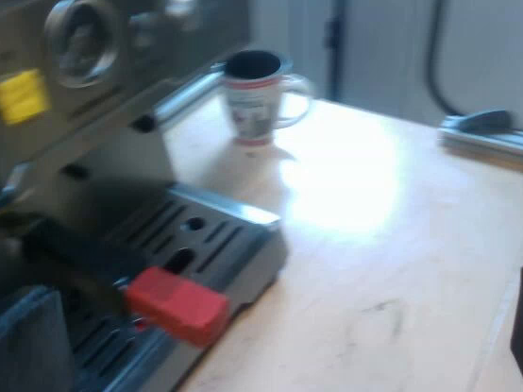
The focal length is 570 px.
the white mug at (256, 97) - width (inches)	4
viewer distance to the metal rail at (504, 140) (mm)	670
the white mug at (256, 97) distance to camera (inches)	26
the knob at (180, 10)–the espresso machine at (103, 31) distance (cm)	6
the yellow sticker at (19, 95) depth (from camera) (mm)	256
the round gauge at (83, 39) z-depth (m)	0.28
